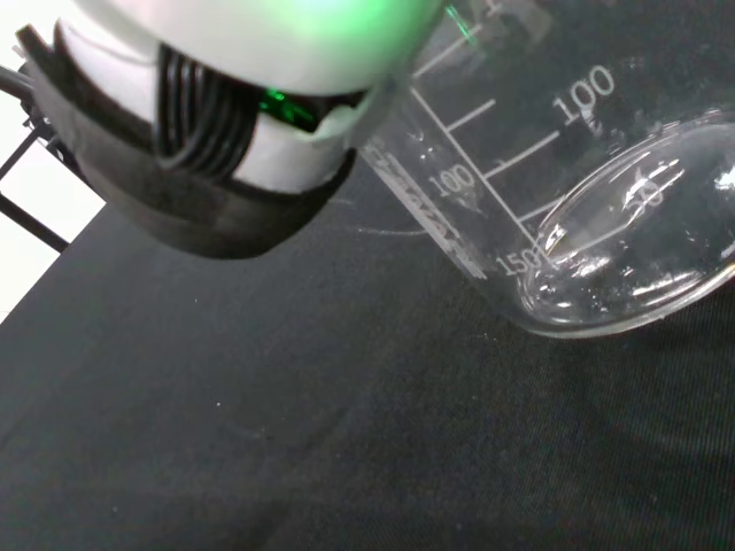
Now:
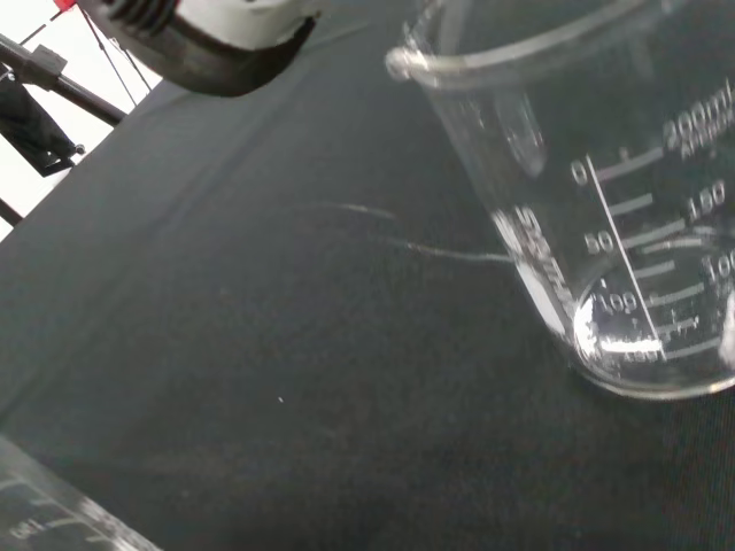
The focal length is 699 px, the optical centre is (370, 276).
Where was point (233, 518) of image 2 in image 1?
[151, 533]
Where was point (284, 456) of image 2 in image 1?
[208, 463]
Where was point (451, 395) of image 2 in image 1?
[369, 380]
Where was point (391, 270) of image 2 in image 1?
[339, 258]
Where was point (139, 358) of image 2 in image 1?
[113, 377]
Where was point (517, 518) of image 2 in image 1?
[408, 511]
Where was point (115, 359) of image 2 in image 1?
[94, 381]
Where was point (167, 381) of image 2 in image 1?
[129, 397]
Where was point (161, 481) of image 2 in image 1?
[101, 499]
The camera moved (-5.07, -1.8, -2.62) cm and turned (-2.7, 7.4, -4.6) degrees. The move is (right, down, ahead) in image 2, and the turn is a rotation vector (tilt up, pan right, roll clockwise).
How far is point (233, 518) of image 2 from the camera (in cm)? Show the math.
In image 1: (151, 533)
Lens distortion: small
Without the rotation = (151, 533) rotated by (2.7, -7.4, 4.6) degrees = (32, 486)
Shift in x = 32 − 233 = -201 px
Pixels from centre = 32 − 370 = -338 px
Depth = (focal length × move right − pixels from centre × move ahead) / shift = (699 × (-5.07) − (-338) × (-2.62)) / (-201) = (-3543.93 − 885.56) / (-201) = -4429.49 / (-201) = 22.0 cm
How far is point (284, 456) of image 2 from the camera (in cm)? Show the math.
In image 1: (208, 463)
Lens distortion: small
Without the rotation = (208, 463) rotated by (2.7, -7.4, 4.6) degrees = (98, 417)
Shift in x = 98 − 284 = -186 px
Pixels from centre = 98 − 370 = -272 px
Depth = (focal length × move right − pixels from centre × move ahead) / shift = (699 × (-5.07) − (-272) × (-2.62)) / (-186) = (-3543.93 − 712.64) / (-186) = -4256.57 / (-186) = 22.9 cm
